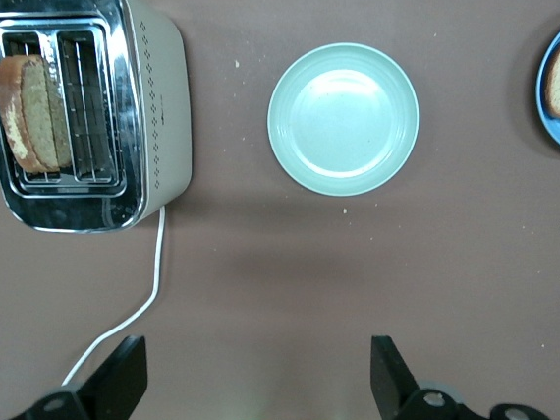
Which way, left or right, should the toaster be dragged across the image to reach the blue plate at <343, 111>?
right

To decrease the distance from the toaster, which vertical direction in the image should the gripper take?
up

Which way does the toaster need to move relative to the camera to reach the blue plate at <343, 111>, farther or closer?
farther

